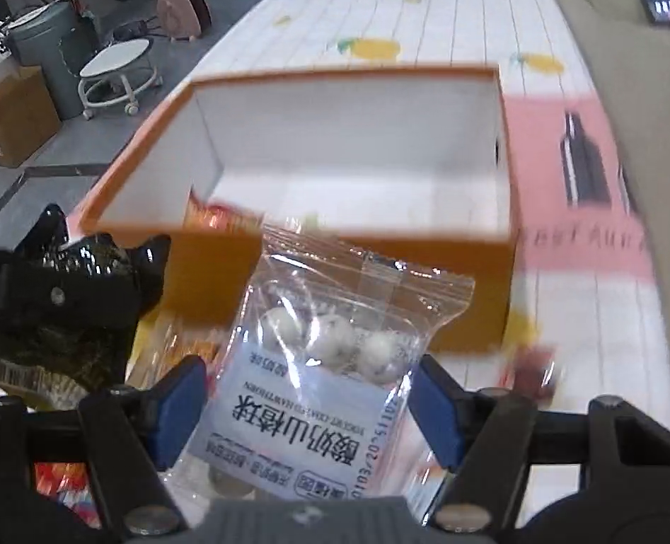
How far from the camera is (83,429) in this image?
7.9 cm

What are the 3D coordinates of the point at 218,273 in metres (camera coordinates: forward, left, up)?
(0.343, 0.076, -0.001)

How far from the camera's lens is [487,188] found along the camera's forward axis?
468 millimetres

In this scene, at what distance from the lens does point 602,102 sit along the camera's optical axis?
561 mm

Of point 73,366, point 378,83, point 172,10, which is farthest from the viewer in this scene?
point 172,10

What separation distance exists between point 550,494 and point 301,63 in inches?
25.16

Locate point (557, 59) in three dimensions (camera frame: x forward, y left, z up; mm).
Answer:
(632, -304, 282)

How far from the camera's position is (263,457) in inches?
5.24

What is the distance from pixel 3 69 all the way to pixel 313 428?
193.8 centimetres

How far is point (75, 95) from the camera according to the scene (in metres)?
1.598

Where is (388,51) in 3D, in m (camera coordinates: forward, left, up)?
(0.706, -0.079, 0.310)

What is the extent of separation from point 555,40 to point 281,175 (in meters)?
0.466

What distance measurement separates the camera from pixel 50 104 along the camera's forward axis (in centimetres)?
155.7

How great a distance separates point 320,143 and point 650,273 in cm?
32.5

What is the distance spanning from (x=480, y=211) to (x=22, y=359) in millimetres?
385

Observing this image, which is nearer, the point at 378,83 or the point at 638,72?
the point at 378,83

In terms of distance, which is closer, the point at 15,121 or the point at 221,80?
the point at 221,80

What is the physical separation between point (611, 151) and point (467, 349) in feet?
0.963

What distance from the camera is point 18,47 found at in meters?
1.463

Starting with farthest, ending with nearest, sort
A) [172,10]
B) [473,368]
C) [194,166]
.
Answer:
[172,10] > [194,166] > [473,368]

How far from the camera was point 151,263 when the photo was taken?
194mm

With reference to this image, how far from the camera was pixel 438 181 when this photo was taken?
48.8cm

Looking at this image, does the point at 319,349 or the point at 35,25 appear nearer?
the point at 319,349
